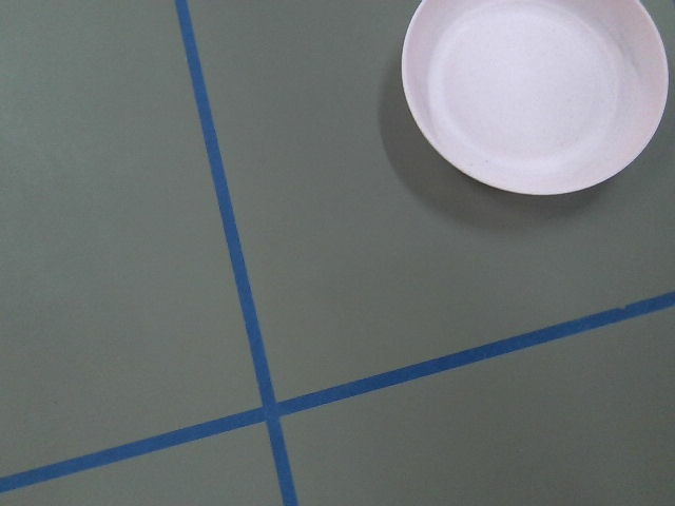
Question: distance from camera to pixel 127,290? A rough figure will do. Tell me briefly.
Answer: 33 centimetres.

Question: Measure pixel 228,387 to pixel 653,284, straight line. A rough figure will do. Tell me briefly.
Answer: roughly 31 centimetres

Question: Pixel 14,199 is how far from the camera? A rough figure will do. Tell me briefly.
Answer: I'd say 33 centimetres.

